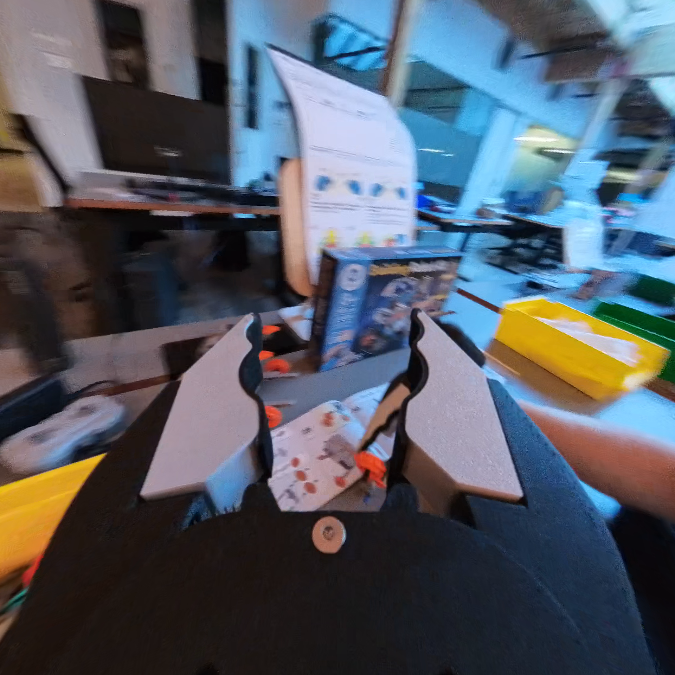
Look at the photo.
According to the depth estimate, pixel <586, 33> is 4.41m from the camera.
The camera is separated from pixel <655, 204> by 2.83m.
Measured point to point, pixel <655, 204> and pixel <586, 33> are 3.81m apart.
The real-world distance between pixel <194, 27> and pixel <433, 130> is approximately 3.69m.
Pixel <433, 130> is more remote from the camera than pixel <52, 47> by 2.19m.
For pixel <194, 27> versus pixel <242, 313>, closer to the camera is pixel <242, 313>.
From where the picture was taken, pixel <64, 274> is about 2.14m away.
